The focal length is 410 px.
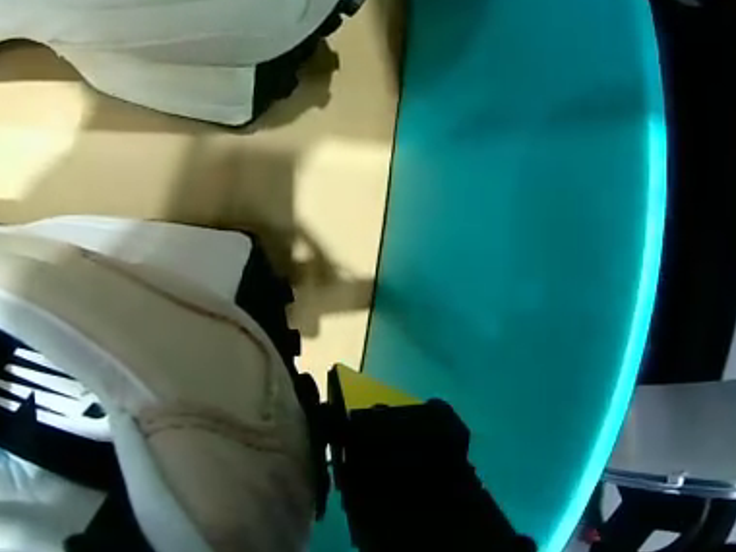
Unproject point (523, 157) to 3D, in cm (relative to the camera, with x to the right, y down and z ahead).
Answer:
(4.6, -3.2, 10.9)

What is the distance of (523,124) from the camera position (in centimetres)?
10.9

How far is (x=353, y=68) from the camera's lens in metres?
0.176

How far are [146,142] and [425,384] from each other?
14.8cm

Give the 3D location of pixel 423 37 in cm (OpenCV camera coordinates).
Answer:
(2.9, -10.8, 16.5)

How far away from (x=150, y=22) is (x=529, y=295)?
4.92 inches

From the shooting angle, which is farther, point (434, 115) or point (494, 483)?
point (434, 115)

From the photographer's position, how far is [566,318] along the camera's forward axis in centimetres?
9.2

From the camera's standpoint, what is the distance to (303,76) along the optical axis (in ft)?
0.550

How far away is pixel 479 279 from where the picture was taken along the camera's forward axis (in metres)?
0.126

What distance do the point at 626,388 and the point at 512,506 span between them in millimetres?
45

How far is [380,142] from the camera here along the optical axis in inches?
7.34

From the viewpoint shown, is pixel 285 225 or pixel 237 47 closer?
pixel 237 47

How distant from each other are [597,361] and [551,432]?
2.2cm

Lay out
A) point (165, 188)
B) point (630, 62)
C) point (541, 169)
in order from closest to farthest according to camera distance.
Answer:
1. point (630, 62)
2. point (541, 169)
3. point (165, 188)

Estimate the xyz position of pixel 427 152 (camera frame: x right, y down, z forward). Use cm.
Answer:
(2.5, -5.0, 16.1)

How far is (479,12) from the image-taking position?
0.126 metres

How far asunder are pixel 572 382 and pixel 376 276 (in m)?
0.119

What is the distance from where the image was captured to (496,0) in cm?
11.5

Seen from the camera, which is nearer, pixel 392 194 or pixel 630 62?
pixel 630 62

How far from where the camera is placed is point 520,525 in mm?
91

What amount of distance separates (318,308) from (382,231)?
0.047 m

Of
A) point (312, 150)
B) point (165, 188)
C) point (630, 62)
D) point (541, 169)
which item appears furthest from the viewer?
point (312, 150)
